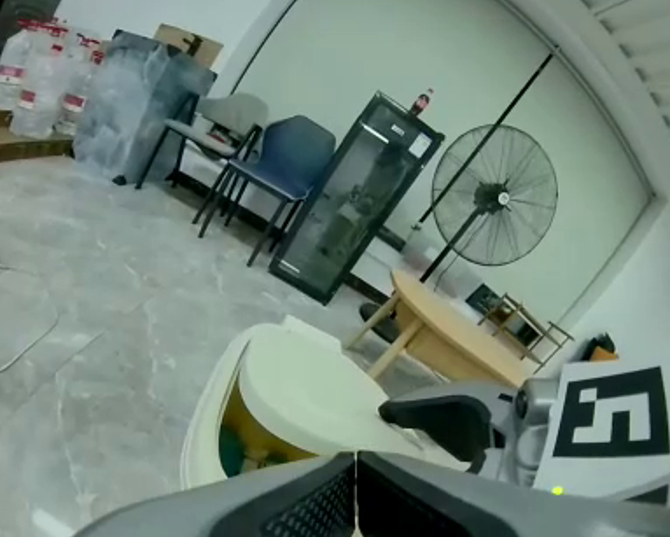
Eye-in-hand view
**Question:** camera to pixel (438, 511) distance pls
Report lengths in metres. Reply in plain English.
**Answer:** 0.05 metres, roughly.

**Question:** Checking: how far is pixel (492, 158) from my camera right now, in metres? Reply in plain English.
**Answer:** Somewhere near 1.30 metres.

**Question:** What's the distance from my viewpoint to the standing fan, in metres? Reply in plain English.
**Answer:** Approximately 1.36 metres.

